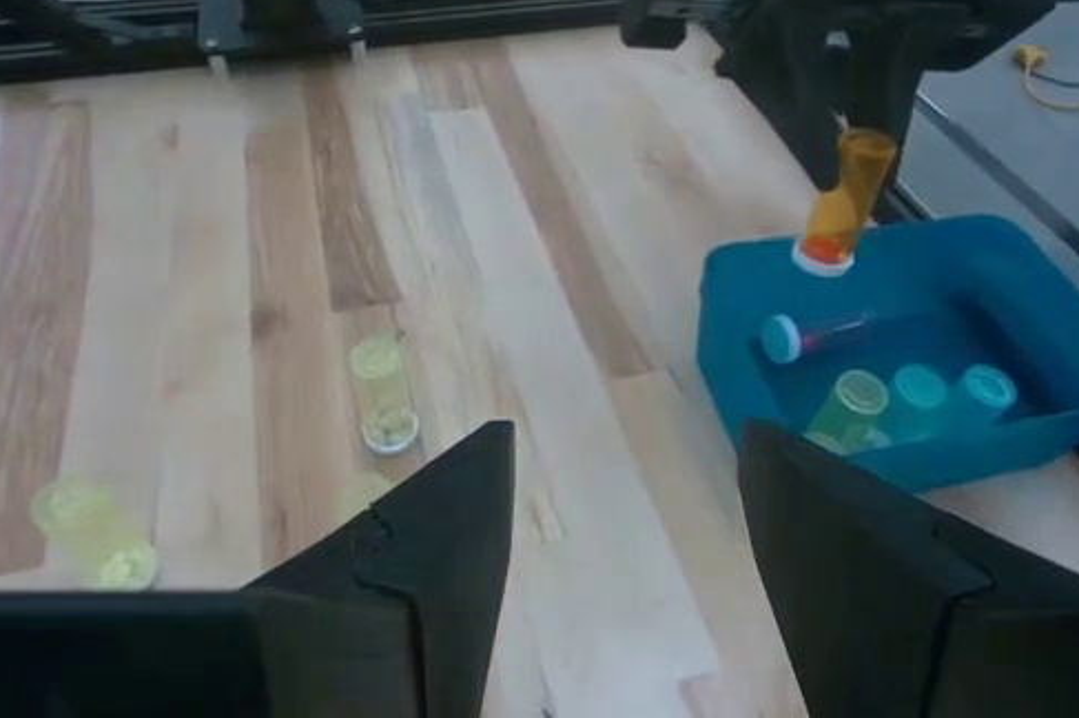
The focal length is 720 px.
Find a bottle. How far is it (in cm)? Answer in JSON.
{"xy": [840, 211], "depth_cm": 30.2}
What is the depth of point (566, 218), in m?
0.47
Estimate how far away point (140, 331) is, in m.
0.39
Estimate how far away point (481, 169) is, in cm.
49.4
